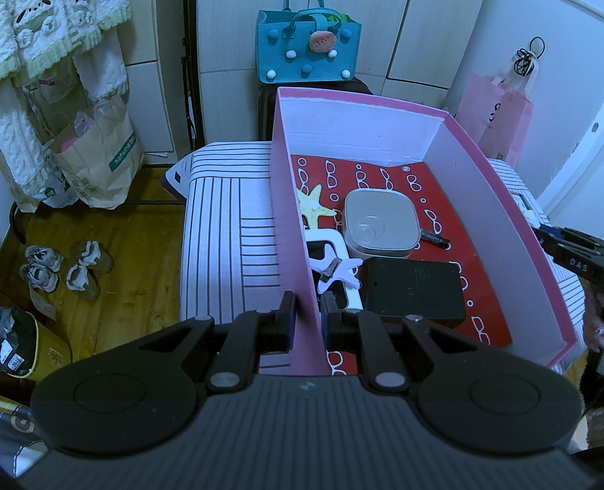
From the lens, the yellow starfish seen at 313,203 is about 286 mm away.
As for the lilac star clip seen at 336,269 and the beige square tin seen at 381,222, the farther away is the beige square tin.
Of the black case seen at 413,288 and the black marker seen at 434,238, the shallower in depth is the black case.
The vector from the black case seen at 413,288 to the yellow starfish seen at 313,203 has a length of 129 mm.
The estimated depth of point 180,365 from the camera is 60 mm.
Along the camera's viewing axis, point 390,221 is 262 mm out.
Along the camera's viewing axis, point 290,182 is 179 mm out.
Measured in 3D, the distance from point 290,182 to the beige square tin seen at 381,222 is 118 mm.
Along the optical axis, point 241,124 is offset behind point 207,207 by 763 mm.
